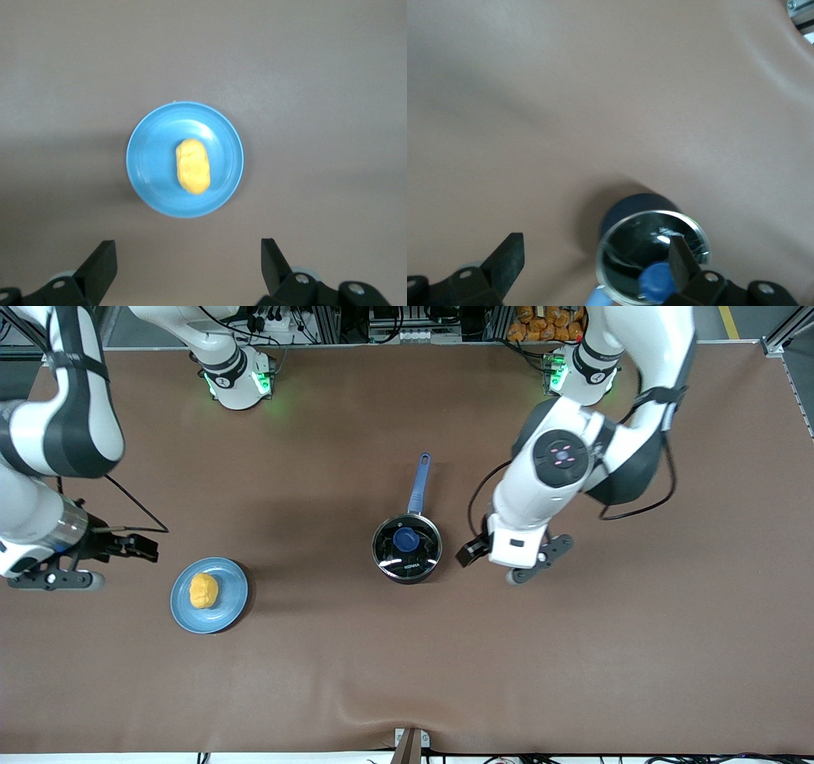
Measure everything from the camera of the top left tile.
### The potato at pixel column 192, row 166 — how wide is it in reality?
That'd be about 5.1 cm.

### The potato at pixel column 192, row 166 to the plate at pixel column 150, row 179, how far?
~9.4 cm

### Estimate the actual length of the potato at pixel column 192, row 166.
Estimated 9.0 cm.

